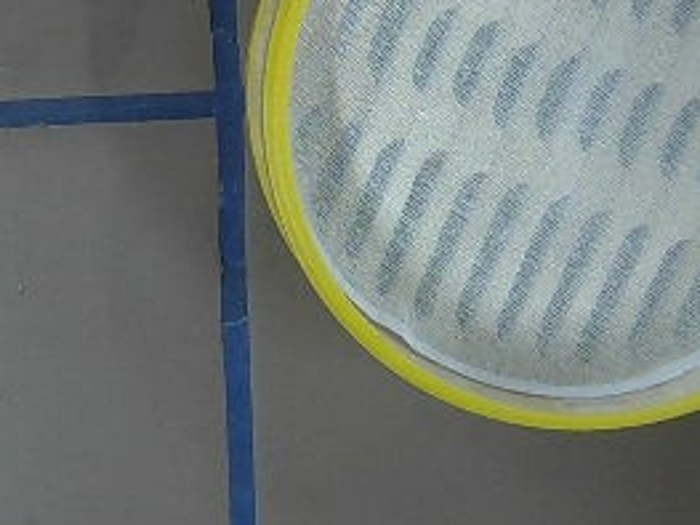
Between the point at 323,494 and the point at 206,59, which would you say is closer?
the point at 206,59

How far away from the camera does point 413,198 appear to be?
0.453m

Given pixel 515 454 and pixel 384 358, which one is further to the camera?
pixel 515 454

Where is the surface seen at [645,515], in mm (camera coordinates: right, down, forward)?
(115, 99, 521)

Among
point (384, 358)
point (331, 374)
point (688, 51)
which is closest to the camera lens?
point (384, 358)

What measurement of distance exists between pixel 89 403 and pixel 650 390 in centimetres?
20.7

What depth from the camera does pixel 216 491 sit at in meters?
0.490

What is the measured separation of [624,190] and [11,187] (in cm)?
22.4

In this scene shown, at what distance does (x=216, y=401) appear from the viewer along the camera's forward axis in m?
0.482

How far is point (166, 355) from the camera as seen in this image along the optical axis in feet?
1.558

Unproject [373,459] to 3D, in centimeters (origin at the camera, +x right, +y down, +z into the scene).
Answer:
(0.8, 7.6, 49.8)

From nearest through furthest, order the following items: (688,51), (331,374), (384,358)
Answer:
(384,358)
(688,51)
(331,374)

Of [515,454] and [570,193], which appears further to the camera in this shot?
[515,454]

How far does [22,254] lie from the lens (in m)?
0.456

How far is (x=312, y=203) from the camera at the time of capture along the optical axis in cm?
44.4

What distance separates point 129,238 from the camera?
0.462 meters

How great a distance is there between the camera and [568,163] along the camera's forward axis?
46.2cm

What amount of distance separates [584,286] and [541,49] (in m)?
0.088

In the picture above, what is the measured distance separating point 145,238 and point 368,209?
0.085 m

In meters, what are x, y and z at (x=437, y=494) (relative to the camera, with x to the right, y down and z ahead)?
(0.033, 0.090, 0.506)

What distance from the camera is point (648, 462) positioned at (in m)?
0.517

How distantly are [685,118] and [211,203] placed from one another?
17.4 cm

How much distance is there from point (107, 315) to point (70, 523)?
84 mm
